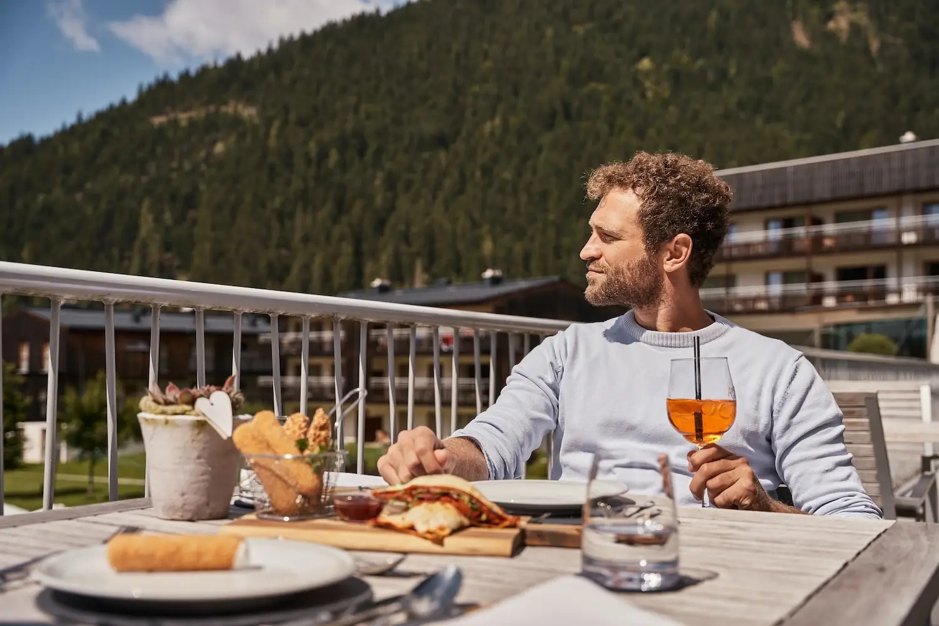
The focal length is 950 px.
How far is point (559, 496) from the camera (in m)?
1.295
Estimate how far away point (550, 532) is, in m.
1.078
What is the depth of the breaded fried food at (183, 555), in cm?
80.7
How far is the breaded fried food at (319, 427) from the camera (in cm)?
116.0
